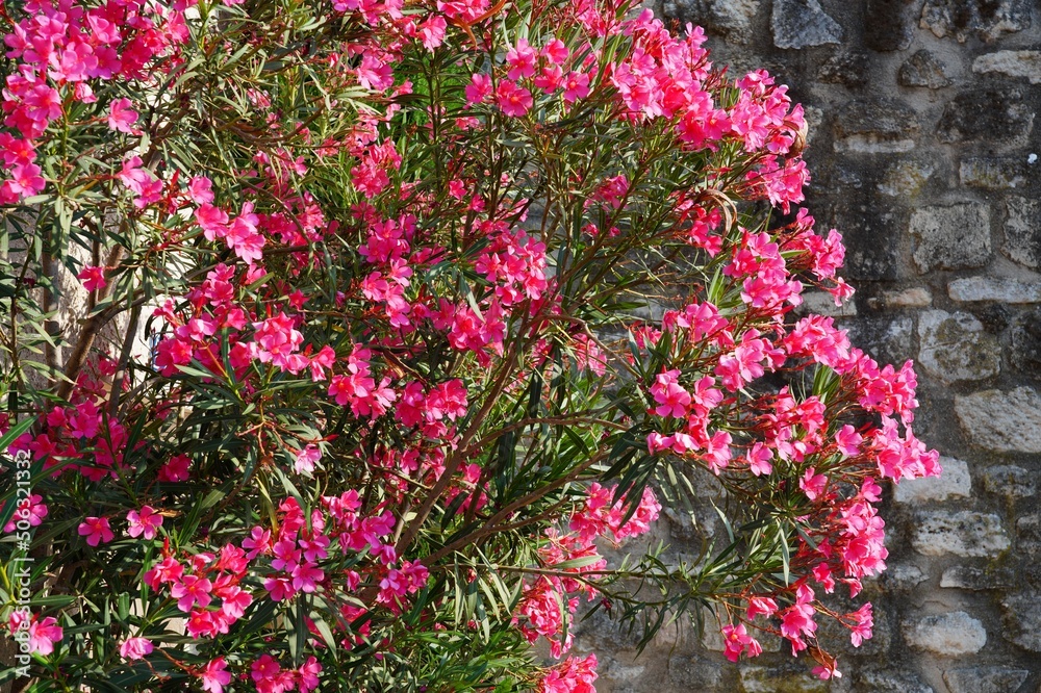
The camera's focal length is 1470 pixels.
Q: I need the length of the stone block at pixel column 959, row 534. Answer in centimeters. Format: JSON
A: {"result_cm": 16}
